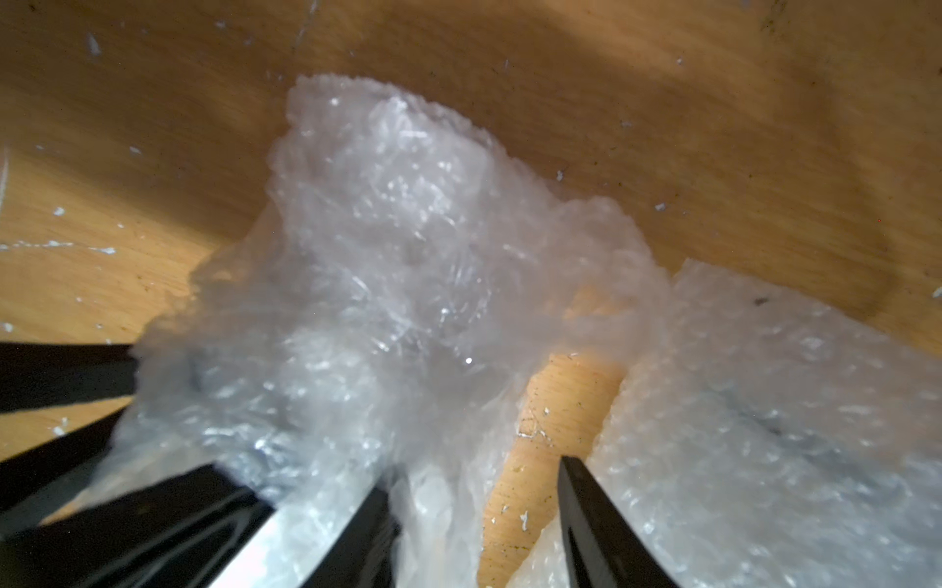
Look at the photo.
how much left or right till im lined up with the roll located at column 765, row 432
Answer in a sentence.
The side-to-side move that centers the gripper on the roll located at column 765, row 432 is 0.077 meters right.
